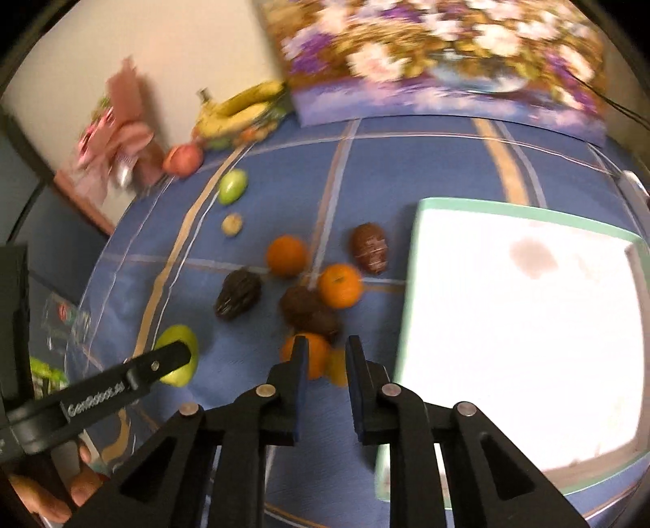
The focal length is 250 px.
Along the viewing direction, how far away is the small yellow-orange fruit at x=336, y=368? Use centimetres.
17.0

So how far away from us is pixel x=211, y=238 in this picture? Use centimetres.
29.9

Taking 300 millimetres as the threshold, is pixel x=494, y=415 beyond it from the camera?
no

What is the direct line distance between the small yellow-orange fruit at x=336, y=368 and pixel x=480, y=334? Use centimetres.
11.0

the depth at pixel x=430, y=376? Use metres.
0.152

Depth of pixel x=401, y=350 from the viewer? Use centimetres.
14.8

